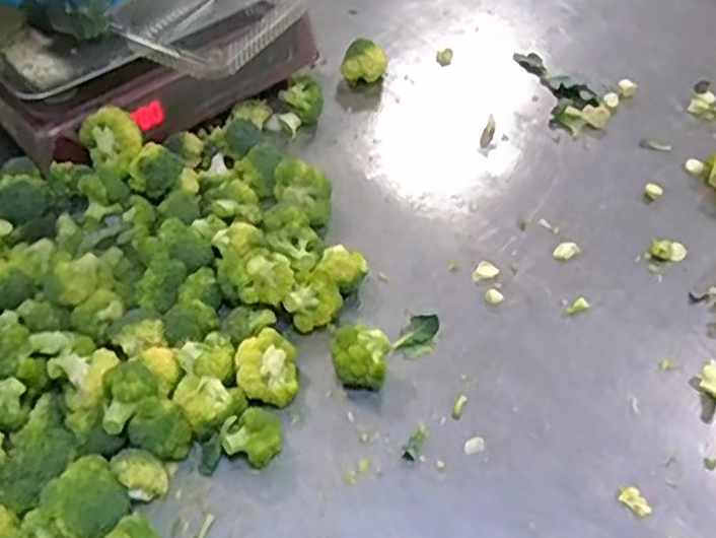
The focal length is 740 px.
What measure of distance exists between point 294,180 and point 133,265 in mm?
163

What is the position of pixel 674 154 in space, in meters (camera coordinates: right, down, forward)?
(0.339, -0.122, 0.792)

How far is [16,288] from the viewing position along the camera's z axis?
56.8 cm

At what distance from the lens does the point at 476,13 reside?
3.089 ft

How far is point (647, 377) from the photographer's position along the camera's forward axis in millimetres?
598

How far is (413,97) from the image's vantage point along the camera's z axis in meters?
0.837

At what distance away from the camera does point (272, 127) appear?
0.786 metres

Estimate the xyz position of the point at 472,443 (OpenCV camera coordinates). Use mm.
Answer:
(85, 130, 555)

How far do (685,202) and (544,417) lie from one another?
298 millimetres

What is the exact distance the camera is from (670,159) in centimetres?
78.3

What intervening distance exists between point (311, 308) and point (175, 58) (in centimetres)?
23.9

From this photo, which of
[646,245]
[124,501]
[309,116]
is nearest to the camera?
[124,501]

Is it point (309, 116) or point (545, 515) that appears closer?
point (545, 515)

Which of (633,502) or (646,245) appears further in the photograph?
(646,245)

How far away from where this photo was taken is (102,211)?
2.058ft

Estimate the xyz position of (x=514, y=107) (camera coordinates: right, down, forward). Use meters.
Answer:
(0.177, -0.182, 0.834)

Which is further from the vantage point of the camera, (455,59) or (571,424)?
(455,59)

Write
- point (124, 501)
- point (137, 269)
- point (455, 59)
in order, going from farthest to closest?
point (455, 59) → point (137, 269) → point (124, 501)

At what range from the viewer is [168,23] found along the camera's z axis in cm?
76.5

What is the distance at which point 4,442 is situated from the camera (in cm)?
51.8

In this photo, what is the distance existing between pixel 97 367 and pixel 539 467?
33.3 centimetres

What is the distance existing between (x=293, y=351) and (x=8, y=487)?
0.714 feet

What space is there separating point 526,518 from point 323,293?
22.7cm
